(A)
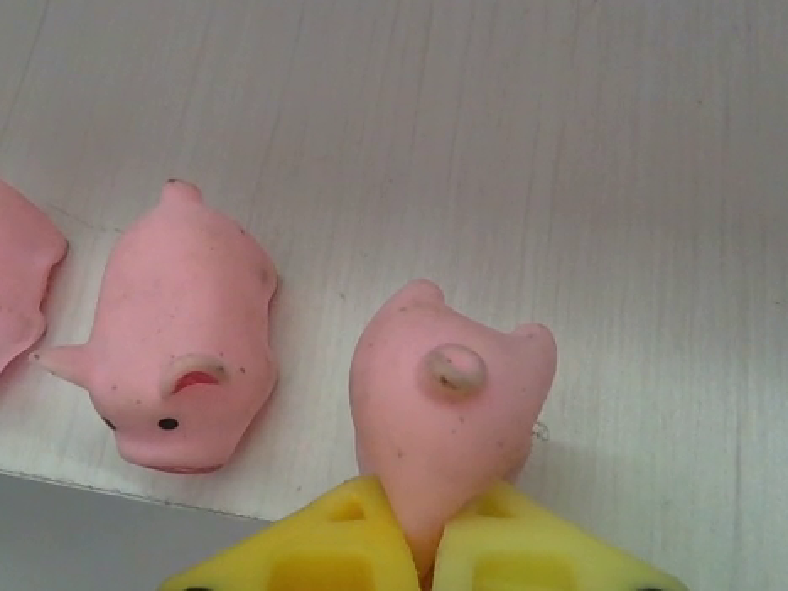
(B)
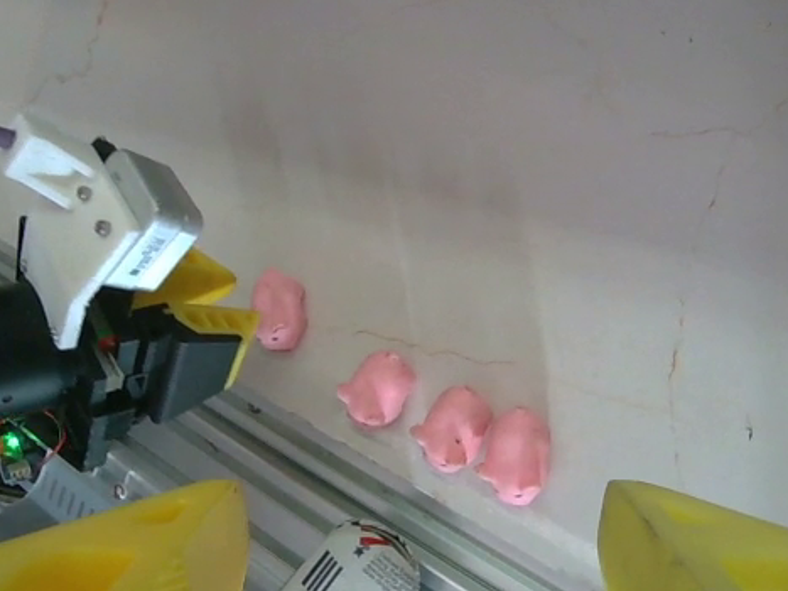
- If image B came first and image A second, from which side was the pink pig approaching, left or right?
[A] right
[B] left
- [A]
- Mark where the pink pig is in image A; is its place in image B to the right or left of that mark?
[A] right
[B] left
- [A]
